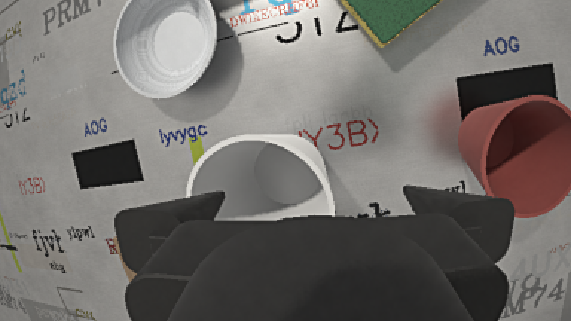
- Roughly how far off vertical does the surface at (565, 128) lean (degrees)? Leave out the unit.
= 9
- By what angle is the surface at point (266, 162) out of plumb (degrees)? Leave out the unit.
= 90
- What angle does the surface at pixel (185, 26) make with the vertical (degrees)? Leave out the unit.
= 90
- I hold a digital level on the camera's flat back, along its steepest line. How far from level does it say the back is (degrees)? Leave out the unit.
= 17
